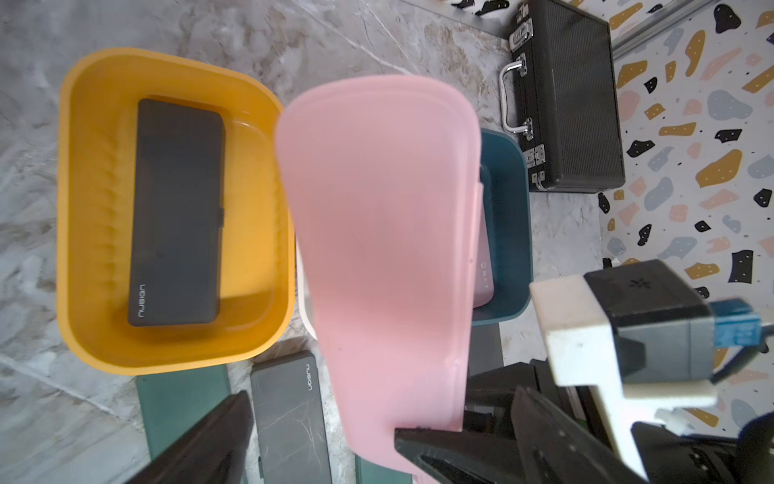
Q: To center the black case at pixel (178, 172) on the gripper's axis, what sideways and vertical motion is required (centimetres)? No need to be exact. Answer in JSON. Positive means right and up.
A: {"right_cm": -19, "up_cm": 4}
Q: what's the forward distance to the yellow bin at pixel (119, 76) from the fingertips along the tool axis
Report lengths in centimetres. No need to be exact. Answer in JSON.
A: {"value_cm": 20}
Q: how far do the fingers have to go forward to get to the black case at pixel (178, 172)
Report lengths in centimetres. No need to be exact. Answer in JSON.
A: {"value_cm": 19}
